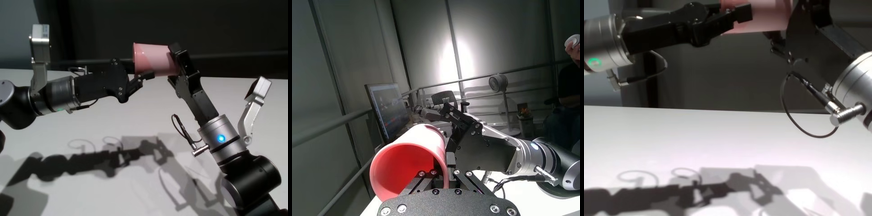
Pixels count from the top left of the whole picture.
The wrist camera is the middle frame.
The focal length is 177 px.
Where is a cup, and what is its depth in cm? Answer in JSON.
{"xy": [409, 157], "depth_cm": 21.2}
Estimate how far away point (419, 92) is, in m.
3.483
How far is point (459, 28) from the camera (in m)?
2.959
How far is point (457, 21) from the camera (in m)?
2.936
